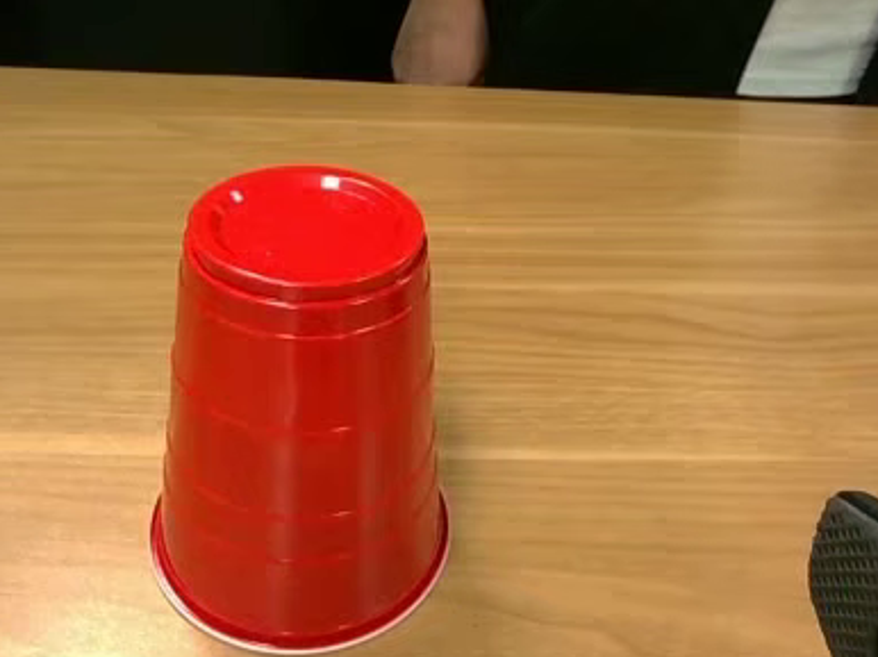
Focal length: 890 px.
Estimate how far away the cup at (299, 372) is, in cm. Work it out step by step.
True size ≈ 13.6 cm
Opposite edges: (299, 167), (299, 651)
Apparent size = 651 − 167 = 484 px
Depth = focal length × true size ÷ apparent size = 890 × 13.6 ÷ 484 = 25.0 cm
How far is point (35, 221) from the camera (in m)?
0.44
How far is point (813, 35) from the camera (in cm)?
67.5
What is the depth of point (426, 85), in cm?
62.2
